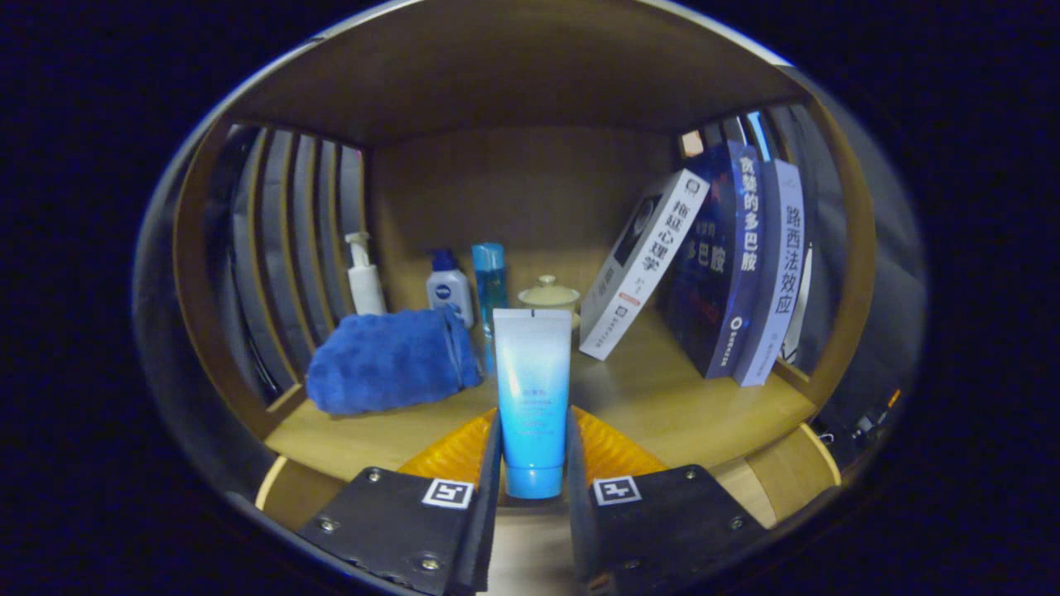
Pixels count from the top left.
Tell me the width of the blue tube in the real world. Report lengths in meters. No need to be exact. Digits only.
0.03
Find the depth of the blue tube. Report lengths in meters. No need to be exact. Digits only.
0.12
